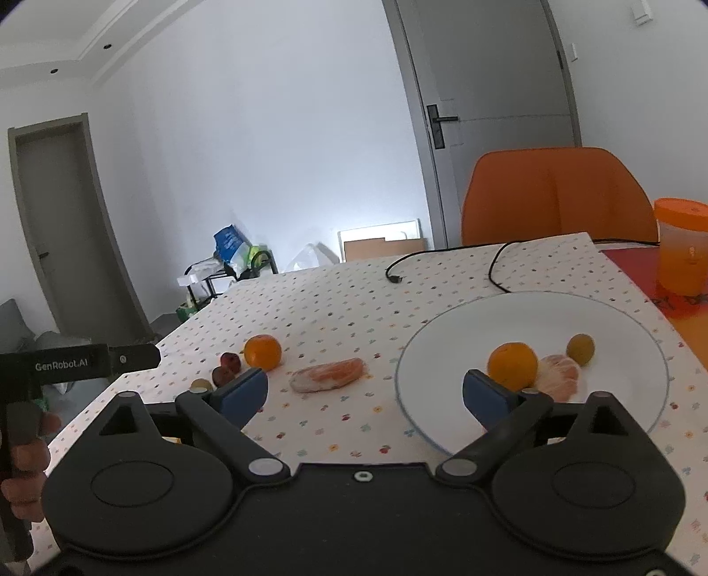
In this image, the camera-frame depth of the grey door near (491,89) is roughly 1.321 metres.
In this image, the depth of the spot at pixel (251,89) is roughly 1.582 metres.
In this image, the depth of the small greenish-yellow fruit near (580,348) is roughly 0.223 metres.
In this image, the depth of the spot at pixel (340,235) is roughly 1.852 metres.
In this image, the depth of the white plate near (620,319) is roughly 0.219 metres.
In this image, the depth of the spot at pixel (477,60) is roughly 1.271 metres.
